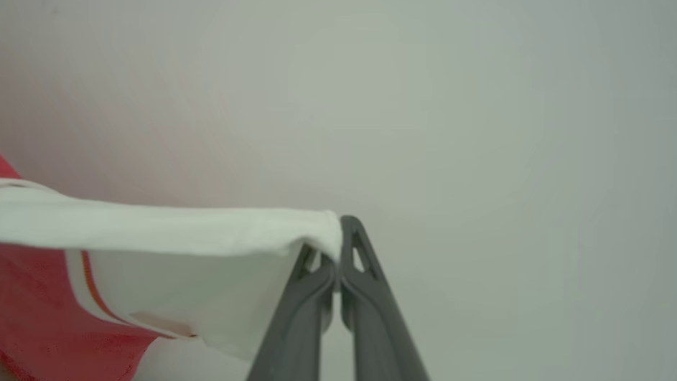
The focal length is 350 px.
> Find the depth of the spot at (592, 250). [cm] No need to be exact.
24 centimetres
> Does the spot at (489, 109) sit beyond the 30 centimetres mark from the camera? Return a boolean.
false
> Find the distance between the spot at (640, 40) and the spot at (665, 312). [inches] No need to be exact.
7 inches
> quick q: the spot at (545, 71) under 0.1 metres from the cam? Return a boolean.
false
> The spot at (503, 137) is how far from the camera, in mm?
226 millimetres
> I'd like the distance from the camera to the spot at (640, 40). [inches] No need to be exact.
8 inches
